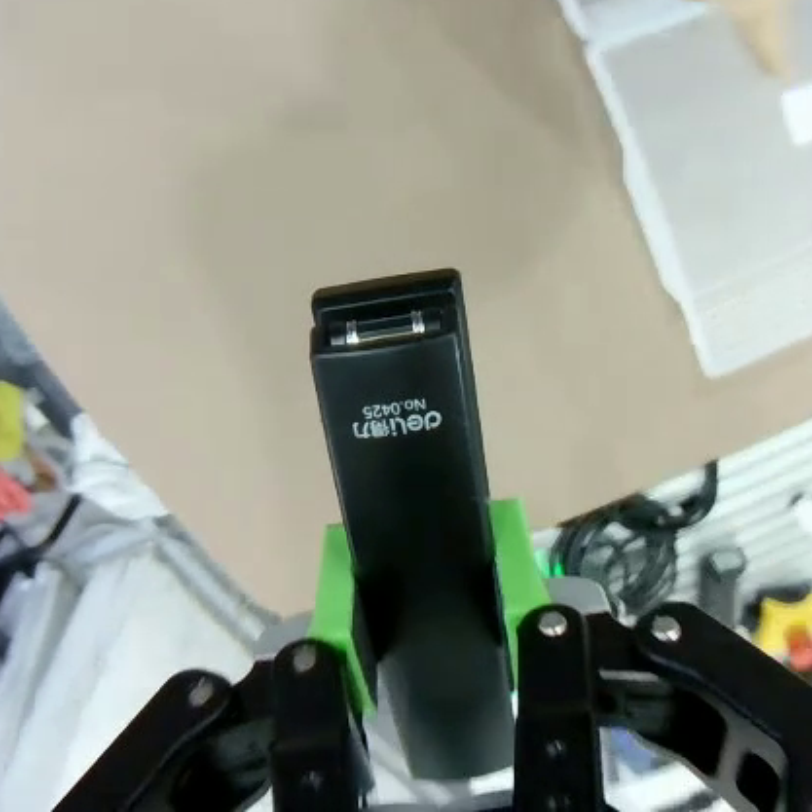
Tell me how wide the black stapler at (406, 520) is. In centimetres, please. Probably around 2.8 cm.
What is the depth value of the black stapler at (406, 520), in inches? Maybe 5.2 in.
